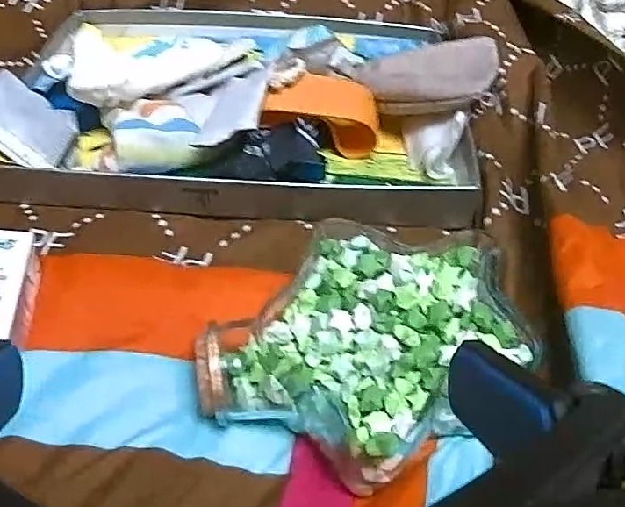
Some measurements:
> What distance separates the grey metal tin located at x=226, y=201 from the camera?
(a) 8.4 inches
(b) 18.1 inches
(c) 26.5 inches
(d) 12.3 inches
b
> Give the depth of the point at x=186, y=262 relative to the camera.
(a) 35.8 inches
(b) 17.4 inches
b
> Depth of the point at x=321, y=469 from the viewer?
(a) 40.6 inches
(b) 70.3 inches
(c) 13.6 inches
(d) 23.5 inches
c
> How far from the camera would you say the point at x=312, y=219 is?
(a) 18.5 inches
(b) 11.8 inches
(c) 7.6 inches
a
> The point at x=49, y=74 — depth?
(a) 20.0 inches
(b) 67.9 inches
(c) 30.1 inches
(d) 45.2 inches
a
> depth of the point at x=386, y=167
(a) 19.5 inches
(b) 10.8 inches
a
